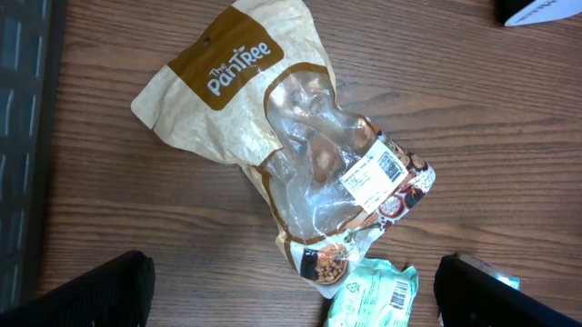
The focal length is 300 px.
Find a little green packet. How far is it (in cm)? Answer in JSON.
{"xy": [376, 293], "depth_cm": 25.8}
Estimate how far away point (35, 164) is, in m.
0.193
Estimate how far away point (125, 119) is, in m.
0.233
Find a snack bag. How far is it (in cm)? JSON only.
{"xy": [237, 104], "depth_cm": 19.9}
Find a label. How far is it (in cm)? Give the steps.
Position in the image: (373, 178)
Opposite edges: (355, 197), (395, 156)
Size in the image = √((395 - 355)² + (197 - 156)²) = 57 px
Physical size ≈ 4.6 cm
Depth = focal length · physical size / size in the image = 300 · 4.6 / 57 = 24.2 cm
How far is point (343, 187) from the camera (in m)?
0.230
